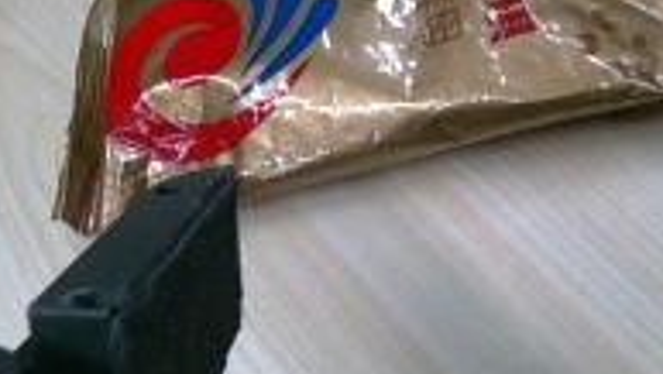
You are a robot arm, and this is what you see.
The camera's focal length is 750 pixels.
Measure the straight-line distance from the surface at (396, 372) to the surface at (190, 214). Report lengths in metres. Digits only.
0.076

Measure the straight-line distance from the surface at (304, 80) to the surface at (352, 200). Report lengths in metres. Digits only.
0.029

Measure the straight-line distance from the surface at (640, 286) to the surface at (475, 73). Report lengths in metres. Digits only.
0.054

